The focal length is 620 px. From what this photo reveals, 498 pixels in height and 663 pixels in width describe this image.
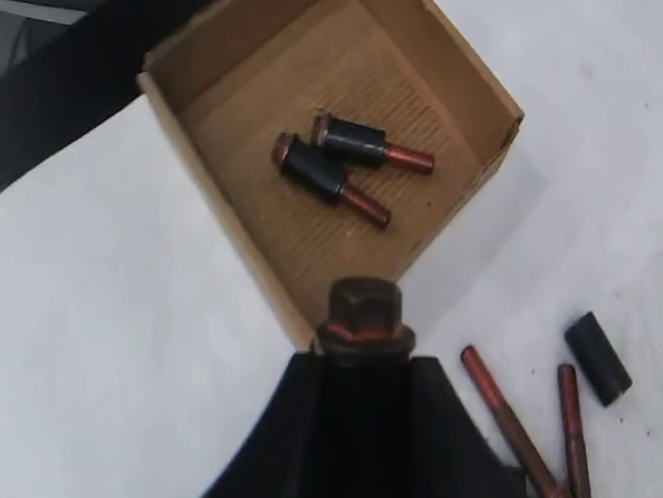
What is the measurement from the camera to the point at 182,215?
1.097 ft

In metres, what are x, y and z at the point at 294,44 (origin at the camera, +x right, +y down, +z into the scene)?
(-0.022, -0.121, 0.365)

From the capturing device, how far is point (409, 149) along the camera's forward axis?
1.103 feet

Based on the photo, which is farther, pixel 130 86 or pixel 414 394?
pixel 130 86

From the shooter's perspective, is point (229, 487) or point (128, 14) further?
point (128, 14)

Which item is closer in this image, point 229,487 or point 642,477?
point 229,487

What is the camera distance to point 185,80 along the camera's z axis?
1.115 ft

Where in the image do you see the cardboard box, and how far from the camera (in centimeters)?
[428,43], 33.5 centimeters

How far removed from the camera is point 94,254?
12.84 inches

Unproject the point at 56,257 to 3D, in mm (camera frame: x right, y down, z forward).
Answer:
(-139, 4, 326)

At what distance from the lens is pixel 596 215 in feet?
1.09

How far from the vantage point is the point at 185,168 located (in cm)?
34.2

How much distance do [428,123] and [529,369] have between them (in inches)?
5.66

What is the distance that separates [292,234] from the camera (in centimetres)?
32.5

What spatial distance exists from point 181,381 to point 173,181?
0.11 metres

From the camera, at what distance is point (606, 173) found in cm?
34.1

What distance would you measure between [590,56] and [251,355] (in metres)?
0.27

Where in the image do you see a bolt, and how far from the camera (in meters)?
[361,312], 0.107 meters

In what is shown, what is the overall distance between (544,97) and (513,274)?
0.378 ft
